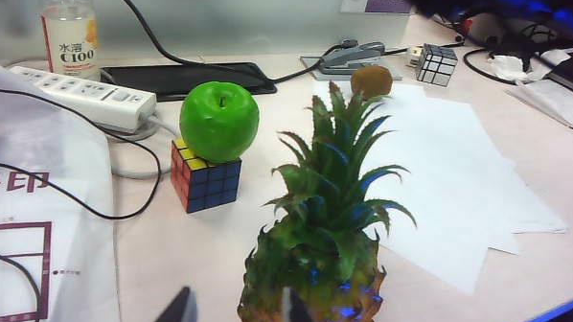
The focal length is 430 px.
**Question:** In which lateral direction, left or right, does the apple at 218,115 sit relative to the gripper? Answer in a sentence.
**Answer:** To center on the apple at 218,115, the arm must translate left.

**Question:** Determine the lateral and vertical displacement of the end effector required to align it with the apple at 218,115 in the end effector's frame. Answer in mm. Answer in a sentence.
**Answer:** The in-plane displacement from the gripper axis to the apple at 218,115 amounts to 52 mm to the left and 113 mm down.

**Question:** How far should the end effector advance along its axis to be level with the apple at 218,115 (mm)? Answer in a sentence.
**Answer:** Along the gripper's pointing direction, the apple at 218,115 lies ahead of the fingertips by 293 mm.

